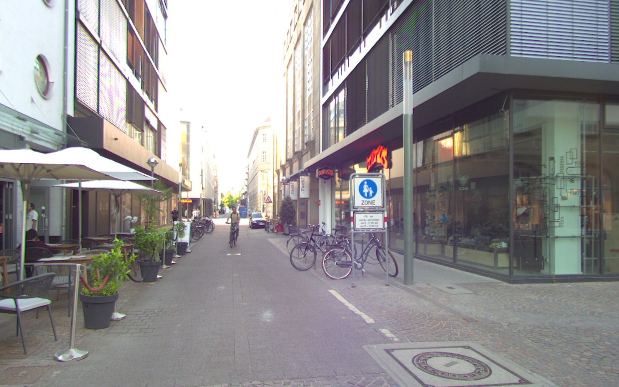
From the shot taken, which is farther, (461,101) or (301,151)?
(301,151)

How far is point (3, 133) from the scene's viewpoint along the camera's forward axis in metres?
9.85

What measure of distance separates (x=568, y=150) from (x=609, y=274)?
2.59m

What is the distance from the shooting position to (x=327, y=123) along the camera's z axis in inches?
914

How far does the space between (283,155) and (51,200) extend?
3141cm

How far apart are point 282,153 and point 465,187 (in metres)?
34.9

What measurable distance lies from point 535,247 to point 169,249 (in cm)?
916

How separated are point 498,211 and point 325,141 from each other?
39.0 ft

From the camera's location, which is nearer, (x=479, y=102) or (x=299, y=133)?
(x=479, y=102)

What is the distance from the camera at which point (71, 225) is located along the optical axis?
45.7 feet

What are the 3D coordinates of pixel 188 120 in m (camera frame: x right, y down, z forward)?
(-21.01, -12.33, 68.97)

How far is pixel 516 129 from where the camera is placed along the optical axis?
1017cm

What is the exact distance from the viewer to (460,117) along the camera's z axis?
421 inches

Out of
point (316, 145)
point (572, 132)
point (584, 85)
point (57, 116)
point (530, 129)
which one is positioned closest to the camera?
point (584, 85)

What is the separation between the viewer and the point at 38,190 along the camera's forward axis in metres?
12.9

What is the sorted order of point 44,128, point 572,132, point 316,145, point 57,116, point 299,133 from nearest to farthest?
point 572,132 → point 44,128 → point 57,116 → point 316,145 → point 299,133

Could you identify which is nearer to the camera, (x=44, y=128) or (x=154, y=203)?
(x=44, y=128)

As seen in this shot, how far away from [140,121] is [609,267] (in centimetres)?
2302

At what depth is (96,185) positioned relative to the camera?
1043cm

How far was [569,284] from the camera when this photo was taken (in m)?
8.01

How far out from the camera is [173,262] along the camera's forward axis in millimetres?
12066

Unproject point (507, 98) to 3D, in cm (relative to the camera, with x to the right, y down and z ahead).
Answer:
(395, -185, 828)

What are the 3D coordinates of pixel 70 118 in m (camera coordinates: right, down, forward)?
(-8.20, -2.50, 13.45)
